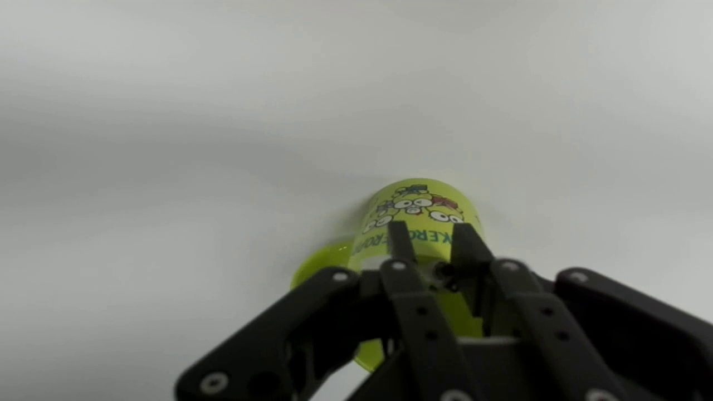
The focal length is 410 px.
Operator: Which one is deeper in the image, the surface at [289, 303] or the pen at [443, 270]?
Options: the surface at [289, 303] | the pen at [443, 270]
Robot: the pen at [443, 270]
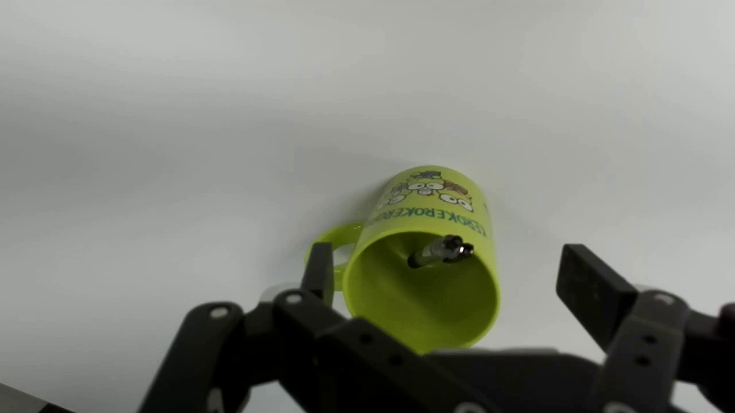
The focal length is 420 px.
Operator: Which one is deeper in the image, the surface at [89, 345] or the surface at [17, 60]?
Options: the surface at [17, 60] | the surface at [89, 345]
Robot: the surface at [89, 345]
